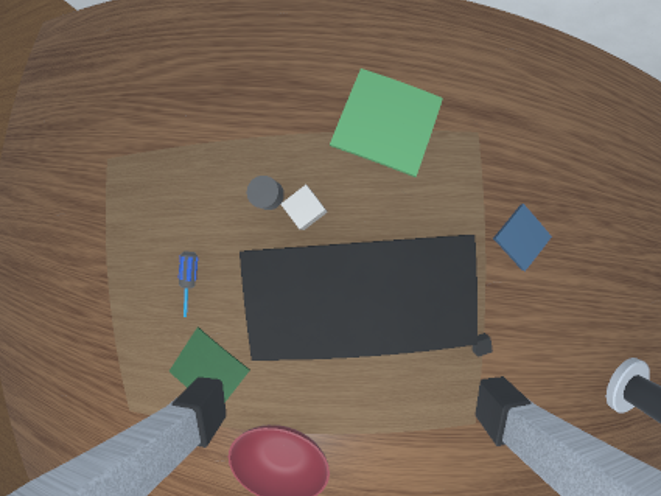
In the plane at right angles to the fingers, the tool must move to align with the cube at 304,207 by 46 mm to the left and 89 mm up.
In the wrist camera view, aligning the jaws with the cylinder takes a move of 89 mm to the left and 105 mm up.
The spot at 249,364 lies to the gripper's left.
Measured sideways from the fingers, the position of the tile at 386,122 is 46 mm to the right.
Aligning the TCP with the block at 482,345 requires a shift to the right.
I need to move sideways to line up with the tile at 523,237, and the move is 214 mm to the right.
